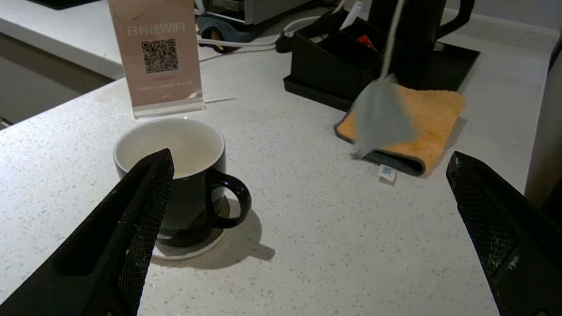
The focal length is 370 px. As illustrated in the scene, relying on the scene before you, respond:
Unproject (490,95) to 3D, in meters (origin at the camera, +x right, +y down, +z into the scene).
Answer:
(0.354, -0.105, 0.626)

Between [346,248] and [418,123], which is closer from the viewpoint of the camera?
[346,248]

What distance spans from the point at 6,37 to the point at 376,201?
94.1 cm

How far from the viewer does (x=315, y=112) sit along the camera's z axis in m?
0.550

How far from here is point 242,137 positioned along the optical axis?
49.1 cm

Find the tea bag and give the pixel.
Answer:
(381, 118)

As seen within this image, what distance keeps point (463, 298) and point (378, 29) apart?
0.459 m

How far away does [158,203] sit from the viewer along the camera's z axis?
104mm

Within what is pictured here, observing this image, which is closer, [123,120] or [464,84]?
[123,120]

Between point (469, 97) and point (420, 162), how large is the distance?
23.4cm

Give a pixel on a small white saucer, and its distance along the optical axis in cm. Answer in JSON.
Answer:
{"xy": [189, 252], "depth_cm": 33.9}

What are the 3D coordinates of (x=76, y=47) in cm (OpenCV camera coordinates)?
(-38.8, -21.0, 70.9)

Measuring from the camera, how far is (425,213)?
400mm

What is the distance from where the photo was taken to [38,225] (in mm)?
359

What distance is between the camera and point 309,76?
56.5 cm

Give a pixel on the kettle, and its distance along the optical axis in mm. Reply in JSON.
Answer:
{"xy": [421, 13], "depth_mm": 636}

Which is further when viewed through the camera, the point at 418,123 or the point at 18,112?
the point at 18,112

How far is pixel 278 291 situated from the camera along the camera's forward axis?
31.6 cm

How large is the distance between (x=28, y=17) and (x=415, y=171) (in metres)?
0.867

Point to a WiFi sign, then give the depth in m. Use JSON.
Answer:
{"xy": [158, 51], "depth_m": 0.493}

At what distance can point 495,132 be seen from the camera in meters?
0.537
